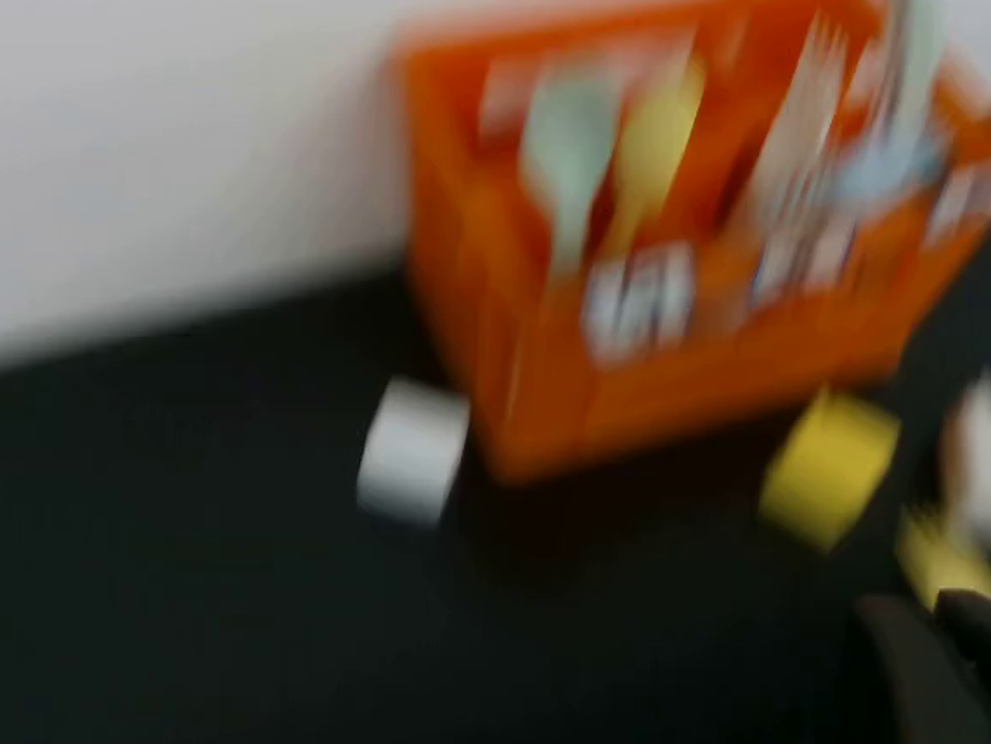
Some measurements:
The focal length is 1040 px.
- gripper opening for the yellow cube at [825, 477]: 0.042 metres
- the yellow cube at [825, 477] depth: 0.457 metres
